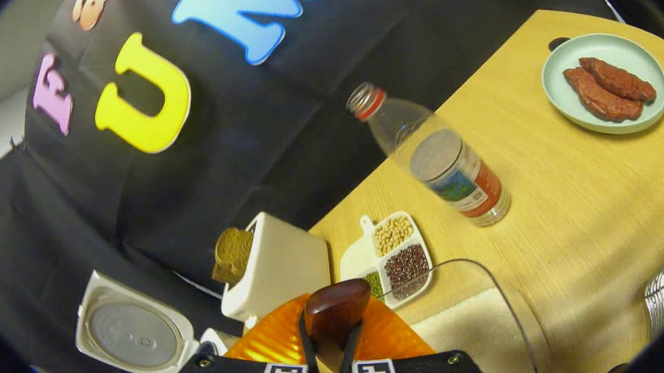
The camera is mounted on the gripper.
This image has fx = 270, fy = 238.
<question>The rice container @ [479, 331] is it farther from camera than the wooden spoon @ [338, 305]? Answer in JSON.</question>
<answer>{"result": true}</answer>
<question>distance between the rice container @ [479, 331] and the wooden spoon @ [338, 305]? [metres] Answer in JSON.</question>
<answer>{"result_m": 0.208}</answer>
<question>From where the camera sits, does the spot at [528, 162] lie nearer than the spot at [231, 104]? Answer in JSON.</question>
<answer>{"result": true}</answer>
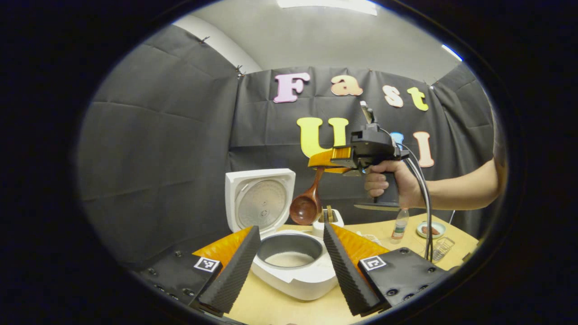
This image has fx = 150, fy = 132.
<question>The small bottle @ [399, 223] is it farther from camera than the spot at [340, 192]? Answer in JSON.</question>
<answer>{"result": false}</answer>
<question>distance between the small bottle @ [399, 223] and the spot at [254, 109]? [metres] Answer in JSON.</question>
<answer>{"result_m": 1.222}</answer>
<question>From where the camera sits, does the spot at [361, 183] lie nearer than the spot at [256, 79]? Answer in JSON.</question>
<answer>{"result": true}</answer>
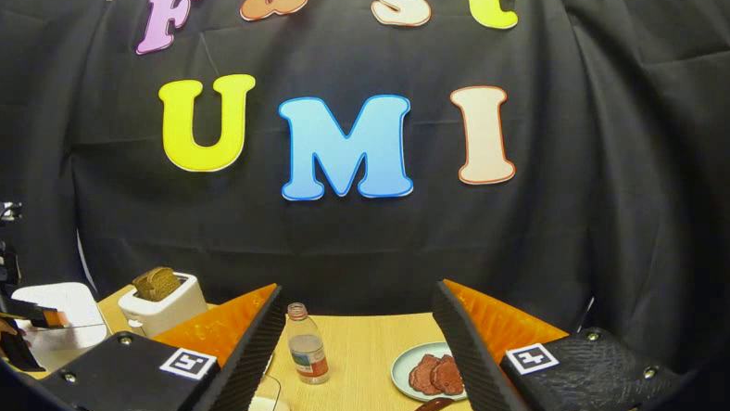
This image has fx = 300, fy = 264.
<question>The spot at [169, 6] is it farther from camera than the spot at [329, 374]? Answer in JSON.</question>
<answer>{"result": true}</answer>
<question>distance between the spot at [441, 149] and the plate @ [402, 368]? [metres] Answer in JSON.</question>
<answer>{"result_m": 0.623}</answer>
<question>From where the camera sits, does the spot at [534, 168] lie nearer than the plate @ [402, 368]? Answer in JSON.</question>
<answer>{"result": false}</answer>
